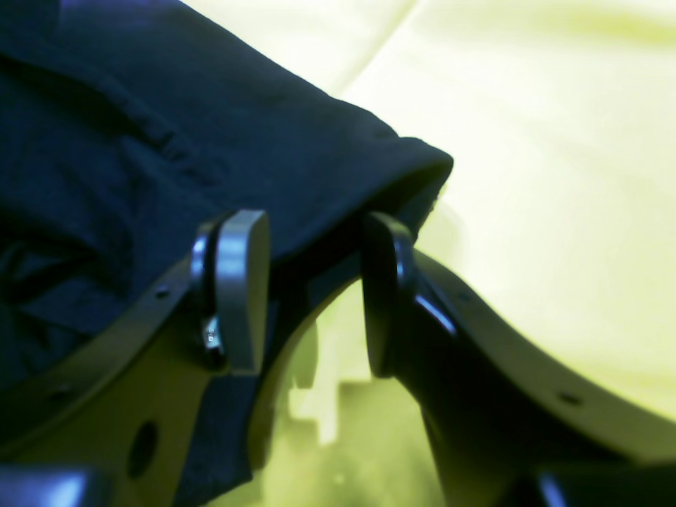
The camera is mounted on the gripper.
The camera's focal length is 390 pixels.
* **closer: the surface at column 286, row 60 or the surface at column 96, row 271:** the surface at column 96, row 271
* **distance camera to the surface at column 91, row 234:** 18.0 centimeters
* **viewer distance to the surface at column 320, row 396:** 19.1 centimeters
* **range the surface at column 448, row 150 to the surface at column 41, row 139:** 21.6 centimeters
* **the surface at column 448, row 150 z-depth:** 21.5 centimeters
